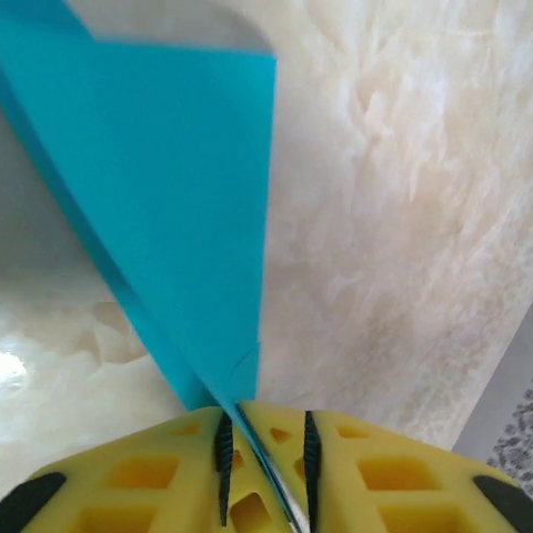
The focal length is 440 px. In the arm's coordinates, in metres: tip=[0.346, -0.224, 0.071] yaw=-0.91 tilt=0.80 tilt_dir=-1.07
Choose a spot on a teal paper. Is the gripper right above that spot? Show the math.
Teal paper: at (146, 138)
Where the gripper would land: (134, 316)
Offset right in the image ~ 0.010 m
Offset up in the image ~ 0.050 m
Image right, in the arm's axes = (cos(yaw), sin(yaw)) = (cos(-0.91), sin(-0.91)) = (0.614, -0.790)
Image up, in the arm's axes = (-sin(yaw), cos(yaw)) = (0.790, 0.614)
Move = offset right * image right + offset up * image up = 0.010 * (0.614, -0.790) + 0.050 * (0.790, 0.614) = (0.046, 0.023) m
New position = tip + move = (0.346, -0.224) + (0.046, 0.023) = (0.392, -0.201) m
Length of the move = sqrt(0.046**2 + 0.023**2) = 0.051 m
Lined up (within 0.02 m)? 0.051 >= 0.02, so no
